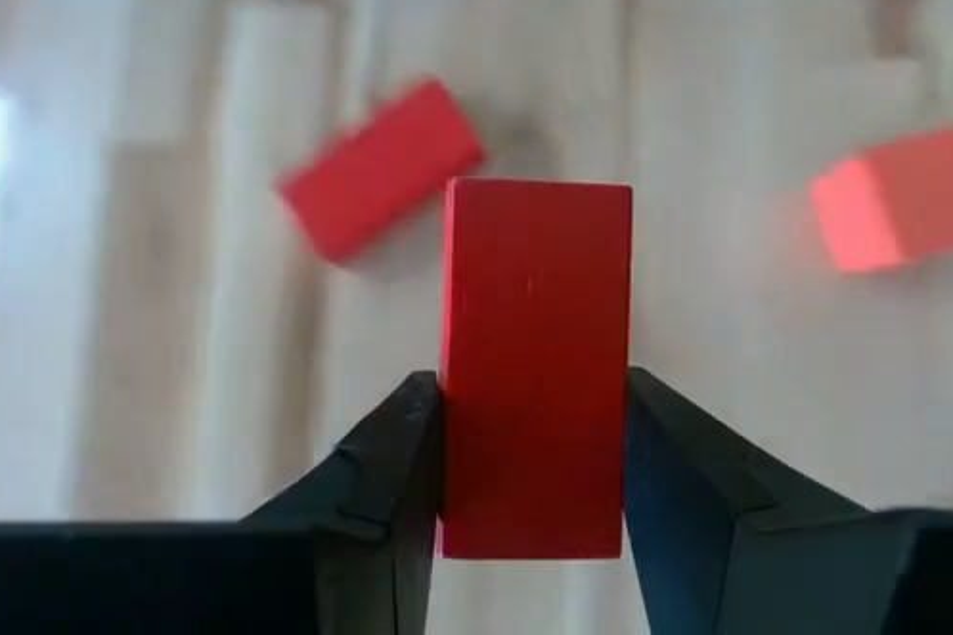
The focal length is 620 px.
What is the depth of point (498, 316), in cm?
9.6
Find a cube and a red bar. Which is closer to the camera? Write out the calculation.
Cube: at (911, 201), depth ≈ 15.3 cm
Red bar: at (536, 234), depth ≈ 9.6 cm
Compare the depths: 9.6 < 15.3
Closer to the camera: red bar
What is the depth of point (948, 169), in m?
0.153
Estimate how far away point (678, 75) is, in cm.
19.2
